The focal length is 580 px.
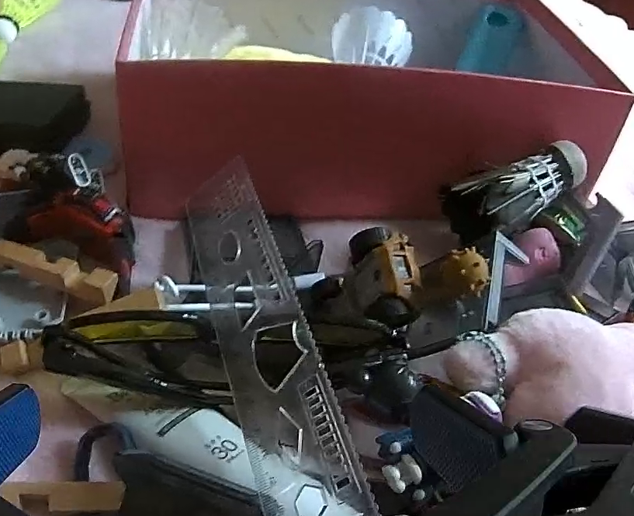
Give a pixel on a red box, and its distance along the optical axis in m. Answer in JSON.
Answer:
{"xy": [370, 138], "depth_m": 0.279}

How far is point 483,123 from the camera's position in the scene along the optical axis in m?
0.28

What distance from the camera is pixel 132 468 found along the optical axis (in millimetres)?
180

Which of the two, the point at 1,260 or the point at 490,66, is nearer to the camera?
the point at 1,260

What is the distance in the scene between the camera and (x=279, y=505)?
0.17 meters

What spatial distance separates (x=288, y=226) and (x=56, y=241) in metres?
0.12

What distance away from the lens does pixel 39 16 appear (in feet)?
1.50

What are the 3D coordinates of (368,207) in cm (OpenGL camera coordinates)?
(2.8, 2.7, -31.3)

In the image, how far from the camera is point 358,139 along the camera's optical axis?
0.917 ft

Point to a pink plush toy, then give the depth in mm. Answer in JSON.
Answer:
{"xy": [572, 364], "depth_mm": 192}

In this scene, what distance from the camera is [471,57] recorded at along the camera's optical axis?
0.38 m

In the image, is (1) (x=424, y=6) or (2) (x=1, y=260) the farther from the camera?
(1) (x=424, y=6)

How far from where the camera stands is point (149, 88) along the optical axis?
0.24 meters

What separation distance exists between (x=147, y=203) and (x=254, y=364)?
0.430 ft

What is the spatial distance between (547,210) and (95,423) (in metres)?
0.24

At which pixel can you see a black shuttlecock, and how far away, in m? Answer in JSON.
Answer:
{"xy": [517, 189], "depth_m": 0.265}

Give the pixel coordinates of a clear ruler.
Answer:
[278,340]

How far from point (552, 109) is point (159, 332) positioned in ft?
0.73

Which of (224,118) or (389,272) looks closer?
(389,272)

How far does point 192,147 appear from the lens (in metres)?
0.27

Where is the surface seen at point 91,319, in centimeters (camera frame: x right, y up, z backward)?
(-8.5, -2.3, -20.7)
